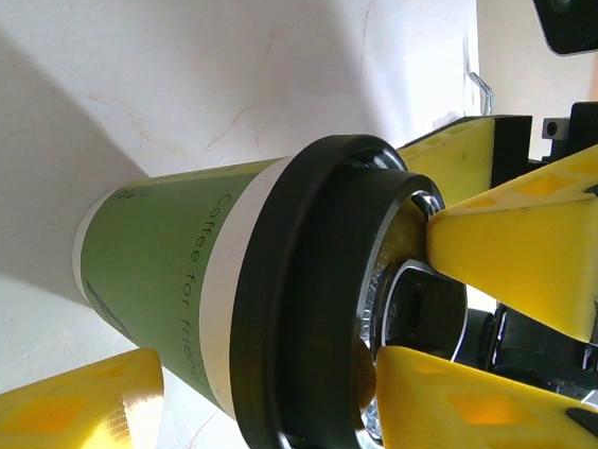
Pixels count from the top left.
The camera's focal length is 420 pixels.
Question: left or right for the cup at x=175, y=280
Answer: Left

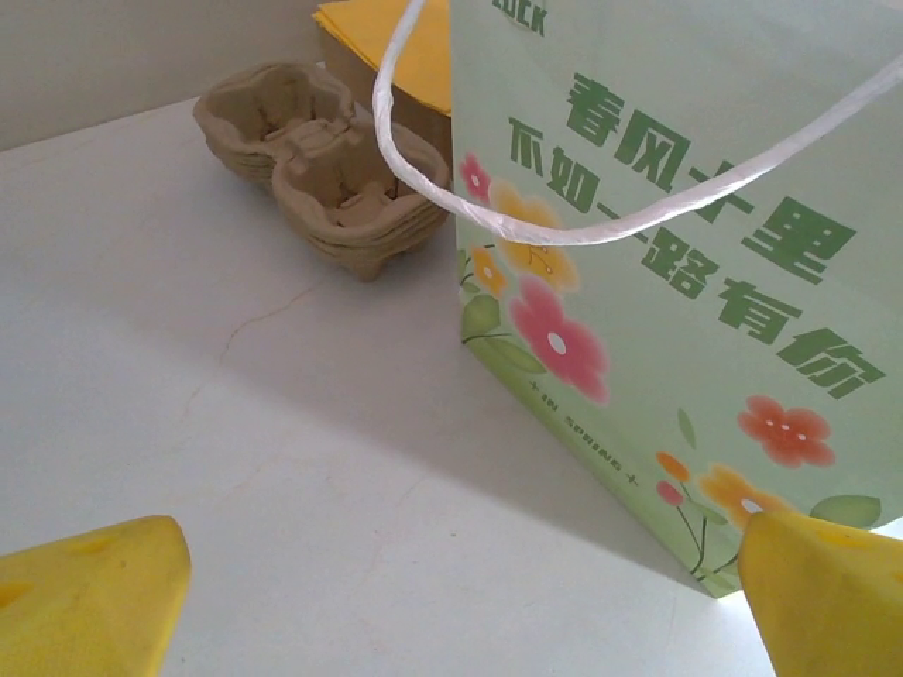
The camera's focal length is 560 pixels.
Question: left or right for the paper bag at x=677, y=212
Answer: Right

